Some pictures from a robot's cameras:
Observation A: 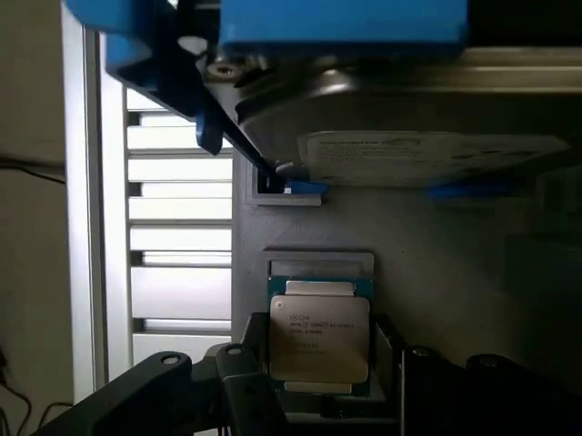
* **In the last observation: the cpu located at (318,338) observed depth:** 14 centimeters
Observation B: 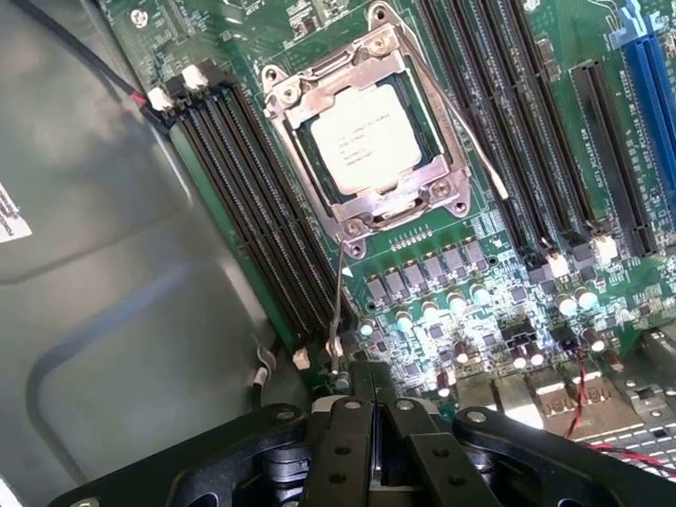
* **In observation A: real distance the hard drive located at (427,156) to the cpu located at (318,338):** 8 centimeters
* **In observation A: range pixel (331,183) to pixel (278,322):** 7 centimeters
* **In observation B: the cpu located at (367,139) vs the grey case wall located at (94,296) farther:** the cpu
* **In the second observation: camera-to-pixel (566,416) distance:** 20 centimeters
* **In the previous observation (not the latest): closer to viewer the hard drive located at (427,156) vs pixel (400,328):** the hard drive located at (427,156)
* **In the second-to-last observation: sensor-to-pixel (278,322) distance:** 14 centimeters
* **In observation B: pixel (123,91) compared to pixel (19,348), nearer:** pixel (19,348)
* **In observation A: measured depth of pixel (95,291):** 21 centimeters
